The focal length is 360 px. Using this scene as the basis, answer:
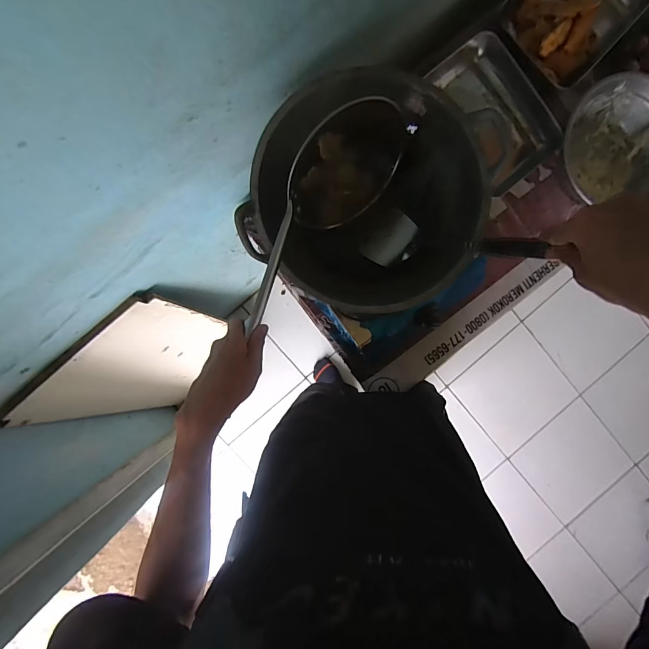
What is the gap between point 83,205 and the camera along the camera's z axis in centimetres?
44.8

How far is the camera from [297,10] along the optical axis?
438mm

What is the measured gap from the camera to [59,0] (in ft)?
0.89

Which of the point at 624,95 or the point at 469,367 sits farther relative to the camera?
the point at 469,367

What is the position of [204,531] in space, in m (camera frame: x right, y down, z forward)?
(-0.127, 0.222, 0.373)

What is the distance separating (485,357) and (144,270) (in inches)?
48.93

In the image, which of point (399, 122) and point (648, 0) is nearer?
point (399, 122)

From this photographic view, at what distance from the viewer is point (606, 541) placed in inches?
52.12

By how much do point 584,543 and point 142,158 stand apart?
189.1 centimetres

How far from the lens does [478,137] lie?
1.642 ft

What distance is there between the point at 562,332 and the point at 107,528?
5.361 feet

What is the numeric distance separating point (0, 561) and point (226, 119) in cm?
68.7

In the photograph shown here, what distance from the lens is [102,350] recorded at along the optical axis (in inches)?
29.85

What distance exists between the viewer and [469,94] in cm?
69.1

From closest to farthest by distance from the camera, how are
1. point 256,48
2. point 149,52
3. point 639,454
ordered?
point 149,52 < point 256,48 < point 639,454

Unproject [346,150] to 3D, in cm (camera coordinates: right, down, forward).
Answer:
(3.6, -26.2, 56.1)

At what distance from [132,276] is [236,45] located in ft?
1.33

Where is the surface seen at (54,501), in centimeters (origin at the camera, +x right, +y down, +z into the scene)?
(-54.2, 35.9, 72.5)

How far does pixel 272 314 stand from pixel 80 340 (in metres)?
0.74

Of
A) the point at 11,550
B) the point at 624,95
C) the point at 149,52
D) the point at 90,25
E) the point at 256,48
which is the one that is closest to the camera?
the point at 90,25

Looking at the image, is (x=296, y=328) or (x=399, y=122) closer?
(x=399, y=122)

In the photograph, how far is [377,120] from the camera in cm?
54.4

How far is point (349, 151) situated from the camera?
562mm
